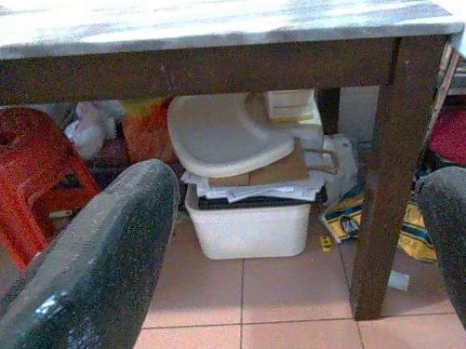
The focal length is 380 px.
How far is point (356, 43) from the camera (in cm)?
46.6
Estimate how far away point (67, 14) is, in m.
0.546
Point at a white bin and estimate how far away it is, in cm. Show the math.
Position in the image: (270, 232)
Edge pixels: (192, 220), (306, 238)
Span in pixels = √((306 − 192)² + (238 − 220)²) = 115 px
True span ≈ 30.3 cm
Depth = focal length × true span / span in pixels = 380 × 30.3 / 115 = 100.1 cm
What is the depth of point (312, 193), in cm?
90.1
